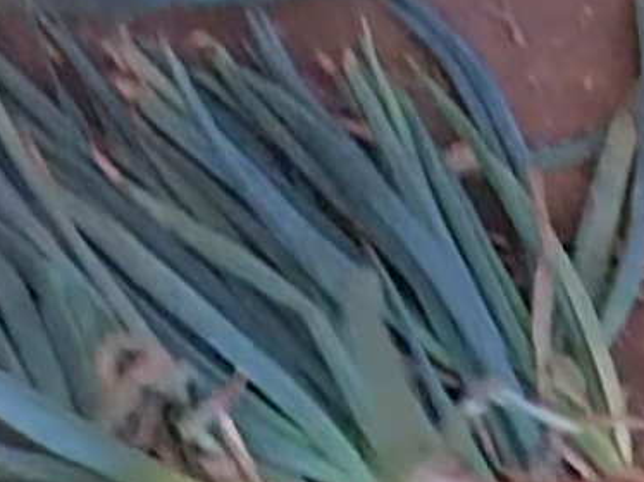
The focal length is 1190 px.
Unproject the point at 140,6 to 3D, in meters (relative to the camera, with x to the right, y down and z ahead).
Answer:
(-0.157, -0.203, 1.030)

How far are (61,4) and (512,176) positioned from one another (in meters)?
0.417

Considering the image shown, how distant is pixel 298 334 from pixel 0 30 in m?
0.402

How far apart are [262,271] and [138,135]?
0.164m

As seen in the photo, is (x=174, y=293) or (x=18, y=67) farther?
(x=18, y=67)

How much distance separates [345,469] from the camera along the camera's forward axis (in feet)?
2.468

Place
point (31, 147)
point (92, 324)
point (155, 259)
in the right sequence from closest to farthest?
point (92, 324)
point (155, 259)
point (31, 147)

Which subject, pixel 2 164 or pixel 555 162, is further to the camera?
pixel 555 162

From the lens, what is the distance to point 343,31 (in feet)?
3.275

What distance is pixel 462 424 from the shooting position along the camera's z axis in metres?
0.665

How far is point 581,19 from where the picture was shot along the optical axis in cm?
102.0

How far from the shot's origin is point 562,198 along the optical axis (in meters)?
0.958

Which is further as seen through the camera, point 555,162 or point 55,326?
point 555,162

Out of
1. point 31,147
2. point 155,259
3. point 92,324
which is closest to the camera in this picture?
point 92,324

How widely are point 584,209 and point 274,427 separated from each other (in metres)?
0.339

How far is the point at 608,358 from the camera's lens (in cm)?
85.0

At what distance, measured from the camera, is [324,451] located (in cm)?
75.4

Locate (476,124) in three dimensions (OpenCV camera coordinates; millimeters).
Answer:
(126, -95, 969)

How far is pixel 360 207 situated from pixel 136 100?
7.76 inches

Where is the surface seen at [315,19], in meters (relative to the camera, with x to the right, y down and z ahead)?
(-0.005, -0.188, 1.006)

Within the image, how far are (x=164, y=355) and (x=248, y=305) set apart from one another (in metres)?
0.088

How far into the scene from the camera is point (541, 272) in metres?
0.848

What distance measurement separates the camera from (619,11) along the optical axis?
40.42 inches
